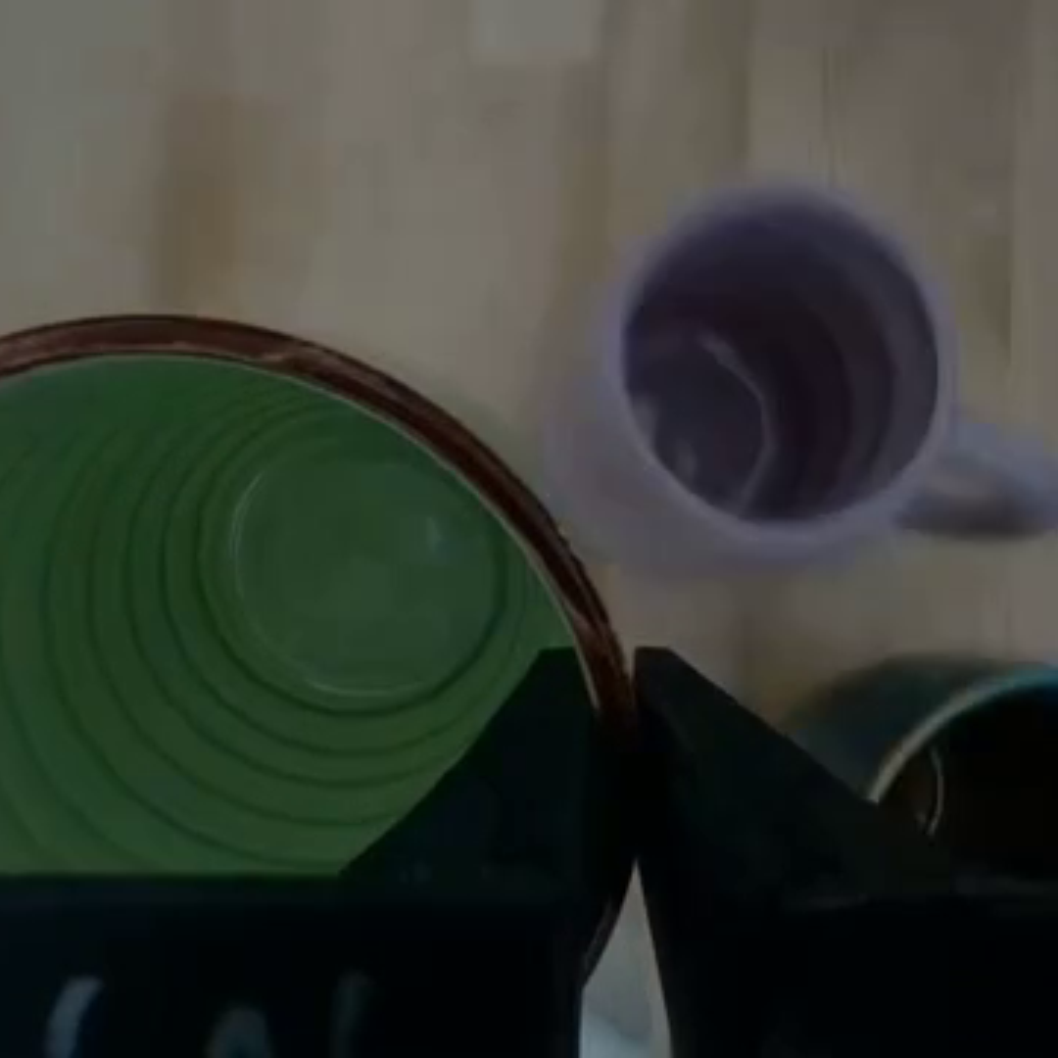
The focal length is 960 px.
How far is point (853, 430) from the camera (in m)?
0.251
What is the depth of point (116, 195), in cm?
29.7
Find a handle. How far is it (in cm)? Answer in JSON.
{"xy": [1000, 489], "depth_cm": 22.6}
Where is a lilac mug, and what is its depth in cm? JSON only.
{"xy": [765, 439], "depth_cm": 29.6}
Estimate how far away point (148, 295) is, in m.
0.296
